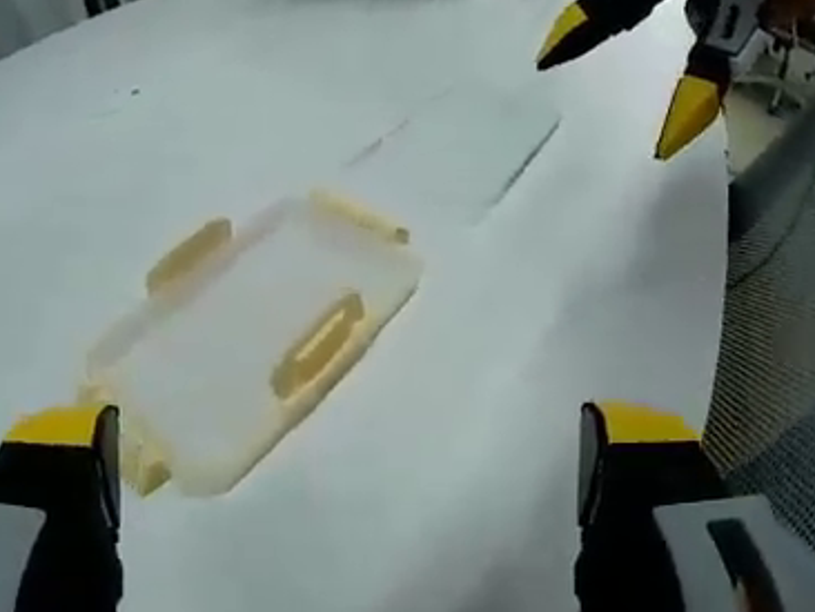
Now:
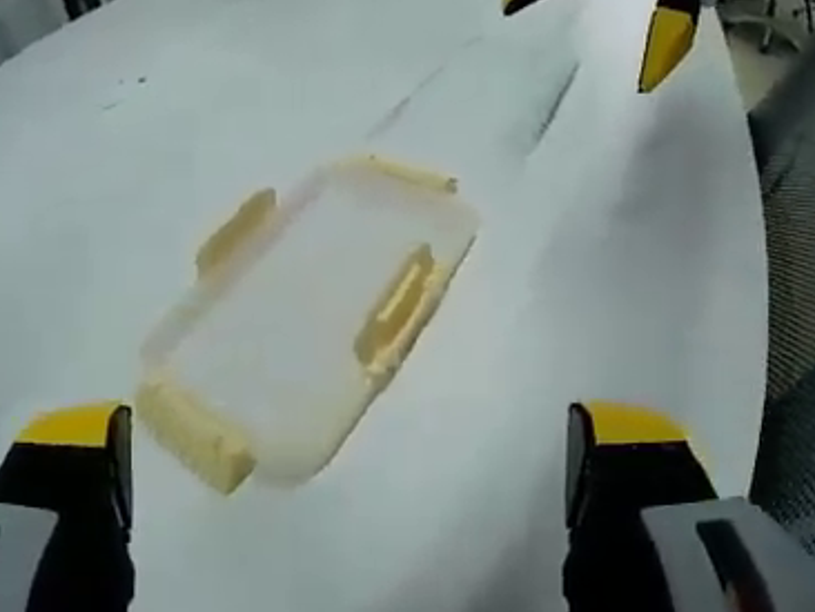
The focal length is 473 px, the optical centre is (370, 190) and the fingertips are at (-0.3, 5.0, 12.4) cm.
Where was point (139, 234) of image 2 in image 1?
[108, 243]
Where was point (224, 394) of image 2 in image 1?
[151, 407]
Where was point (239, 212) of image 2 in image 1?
[193, 237]
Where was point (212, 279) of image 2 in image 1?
[165, 294]
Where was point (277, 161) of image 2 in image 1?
[255, 185]
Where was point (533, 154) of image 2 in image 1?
[493, 209]
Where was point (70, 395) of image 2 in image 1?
[31, 394]
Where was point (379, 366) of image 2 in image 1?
[295, 401]
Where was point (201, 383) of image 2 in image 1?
[135, 393]
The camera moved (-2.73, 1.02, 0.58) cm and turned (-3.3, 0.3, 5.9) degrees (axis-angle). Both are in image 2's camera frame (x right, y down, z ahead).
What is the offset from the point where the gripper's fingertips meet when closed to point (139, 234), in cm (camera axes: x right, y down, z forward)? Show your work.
Same point in image 1: (108, 243)
Lens distortion: too large to triangulate
Depth ≈ 28.5 cm
Right of the camera ≈ -15.3 cm
Down from the camera ≈ 2.9 cm
Offset = (right, down, depth) - fingertips = (-15.3, 2.9, 28.5) - (-0.3, 5.0, 12.4) = (-15.0, -2.1, 16.1) cm
Between the fingers? no
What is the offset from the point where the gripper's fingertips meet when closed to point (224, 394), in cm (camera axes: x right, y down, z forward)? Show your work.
Same point in image 1: (151, 407)
Lens distortion: too large to triangulate
Depth ≈ 19.2 cm
Right of the camera ≈ -6.6 cm
Down from the camera ≈ 9.2 cm
Offset = (right, down, depth) - fingertips = (-6.6, 9.2, 19.2) - (-0.3, 5.0, 12.4) = (-6.3, 4.2, 6.8) cm
Between the fingers? no
